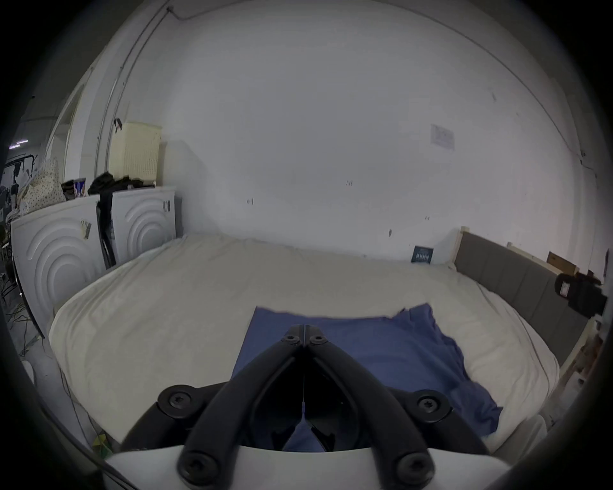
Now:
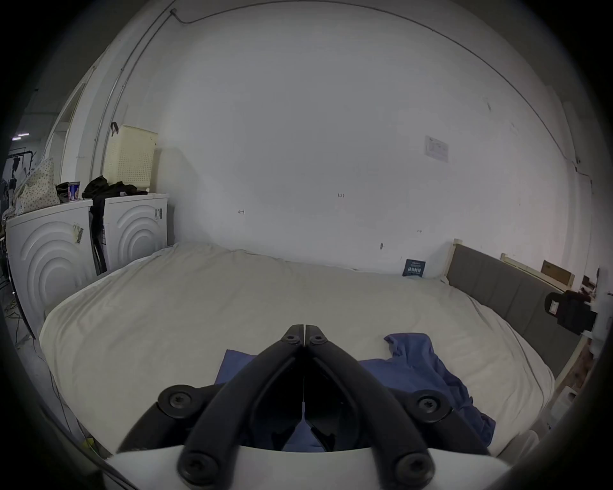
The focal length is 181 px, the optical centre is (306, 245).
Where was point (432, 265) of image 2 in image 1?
[440, 252]
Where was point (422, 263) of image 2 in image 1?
[430, 250]
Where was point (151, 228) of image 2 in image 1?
[160, 220]
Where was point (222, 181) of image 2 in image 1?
[230, 172]
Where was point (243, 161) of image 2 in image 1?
[250, 151]
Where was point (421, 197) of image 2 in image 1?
[428, 185]
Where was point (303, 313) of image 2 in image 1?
[316, 299]
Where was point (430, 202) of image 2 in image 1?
[437, 189]
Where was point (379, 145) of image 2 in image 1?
[385, 133]
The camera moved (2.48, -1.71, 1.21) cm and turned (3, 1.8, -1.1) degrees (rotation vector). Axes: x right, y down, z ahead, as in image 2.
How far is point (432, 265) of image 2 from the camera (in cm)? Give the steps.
Same point in image 1: (440, 252)
Lens distortion: too large to triangulate
Depth ≈ 113.2 cm
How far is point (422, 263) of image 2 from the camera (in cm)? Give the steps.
Same point in image 1: (430, 250)
Lens distortion: too large to triangulate
Depth ≈ 110.4 cm
